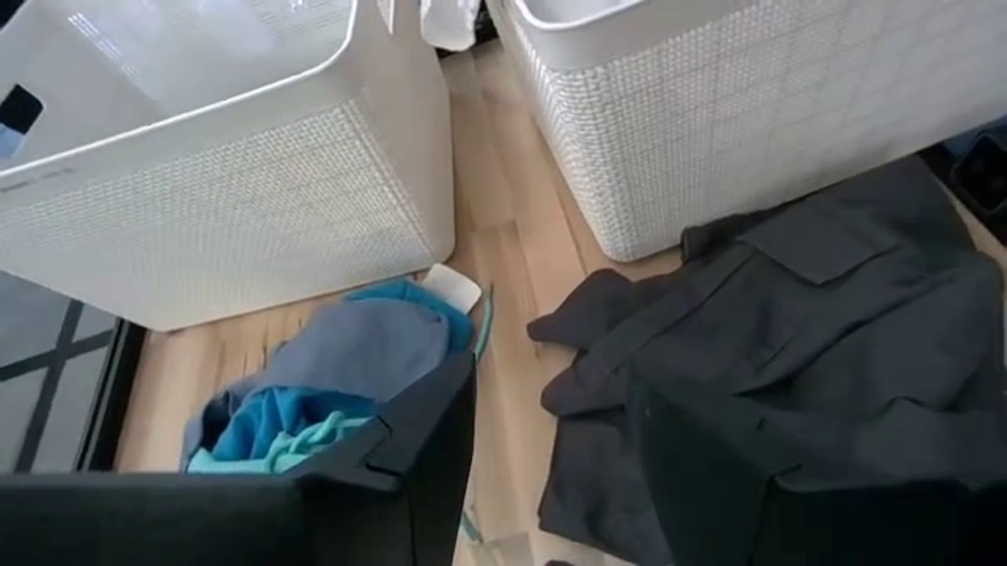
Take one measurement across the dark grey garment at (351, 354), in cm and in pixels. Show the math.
Real size ~ 20.2 cm
Edges: (210, 401), (447, 323)
Size in pixels = sqrt((447 - 210)**2 + (401 - 323)**2) = 250 px
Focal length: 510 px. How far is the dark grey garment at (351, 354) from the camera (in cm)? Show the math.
Distance from the camera = focal length * real size / size in pixels = 510 * 20.2 / 250 = 41.2 cm
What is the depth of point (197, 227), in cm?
37.8
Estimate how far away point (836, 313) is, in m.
0.278
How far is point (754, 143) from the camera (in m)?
0.317
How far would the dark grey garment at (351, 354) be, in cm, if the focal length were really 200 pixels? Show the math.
Distance from the camera = focal length * real size / size in pixels = 200 * 20.2 / 250 = 16.2 cm
